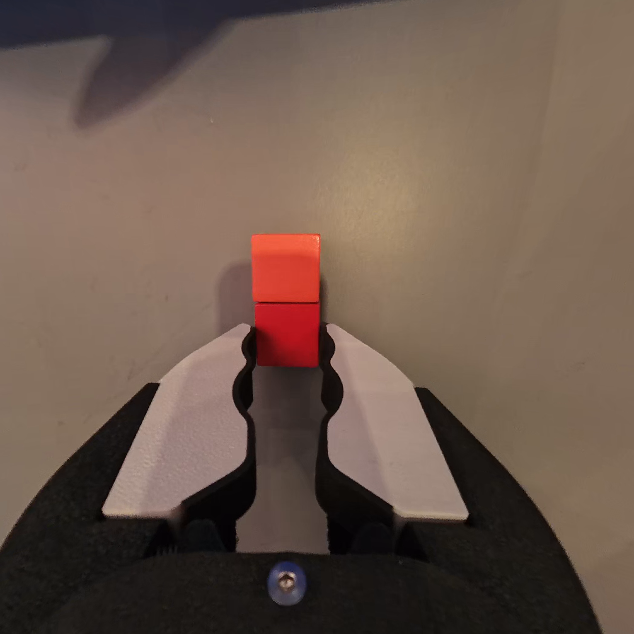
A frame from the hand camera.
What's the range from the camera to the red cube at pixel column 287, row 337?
13.0cm

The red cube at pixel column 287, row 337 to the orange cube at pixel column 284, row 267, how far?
2.7cm

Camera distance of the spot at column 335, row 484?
6.7cm

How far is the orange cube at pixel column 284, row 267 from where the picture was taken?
12.5cm

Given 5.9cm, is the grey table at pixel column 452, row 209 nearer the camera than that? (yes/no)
no

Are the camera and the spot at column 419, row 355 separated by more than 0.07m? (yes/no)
yes

